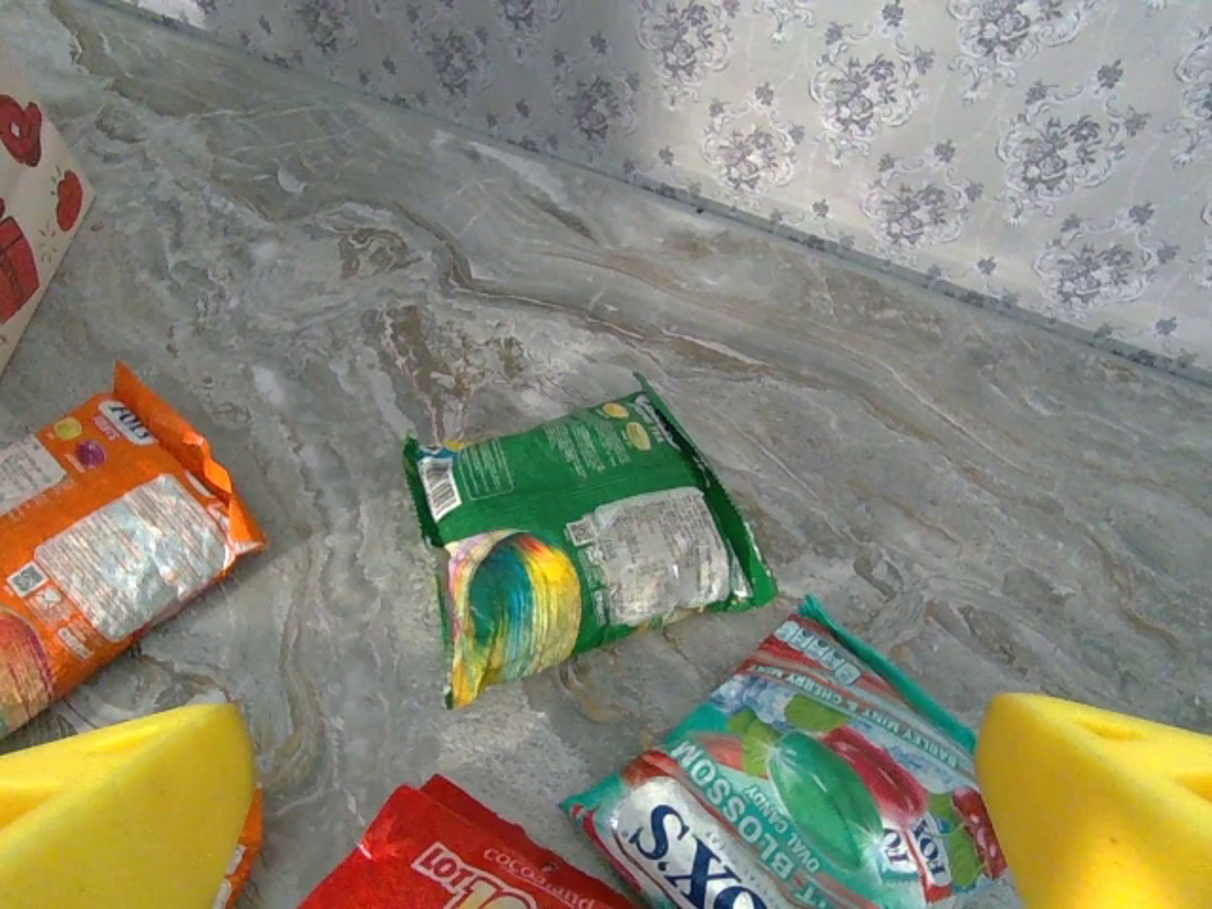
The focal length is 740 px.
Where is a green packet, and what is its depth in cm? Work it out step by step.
Location: (588, 529)
Endpoints: (438, 571), (715, 477)
Size in the image = √((715 − 438)² + (571 − 477)²) = 293 px
Real size ≈ 14.1 cm
Distance from the camera = focal length × real size / size in the image = 740 × 14.1 / 293 = 35.6 cm
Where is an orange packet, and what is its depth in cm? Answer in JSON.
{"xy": [124, 519], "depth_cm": 32.9}
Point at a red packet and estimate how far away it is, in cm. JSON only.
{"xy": [436, 851], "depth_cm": 25.7}
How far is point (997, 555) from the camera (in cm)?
38.6
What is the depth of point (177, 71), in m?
0.572
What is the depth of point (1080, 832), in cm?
7.6
